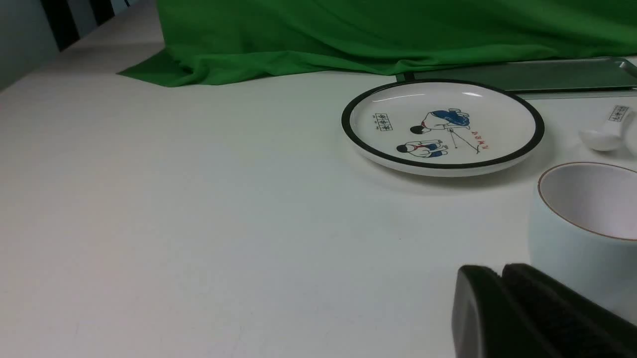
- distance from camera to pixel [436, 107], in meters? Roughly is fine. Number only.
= 0.49
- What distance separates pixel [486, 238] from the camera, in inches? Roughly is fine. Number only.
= 13
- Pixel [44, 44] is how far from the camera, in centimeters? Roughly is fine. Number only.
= 78
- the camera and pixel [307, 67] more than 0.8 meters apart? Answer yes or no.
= No.
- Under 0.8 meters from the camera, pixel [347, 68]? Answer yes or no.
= Yes.
